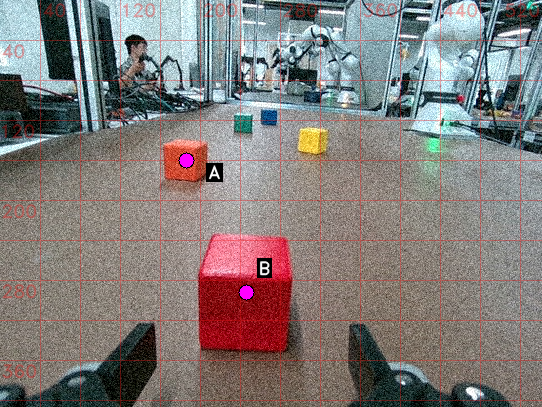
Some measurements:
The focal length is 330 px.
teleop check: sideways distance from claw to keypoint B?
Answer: left: 0.4 cm
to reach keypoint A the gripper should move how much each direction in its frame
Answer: left: 11.2 cm, up: 10.1 cm and forward: 30.7 cm
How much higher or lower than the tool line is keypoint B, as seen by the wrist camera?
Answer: up: 1.7 cm
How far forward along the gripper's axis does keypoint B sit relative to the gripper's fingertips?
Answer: 0.7 cm
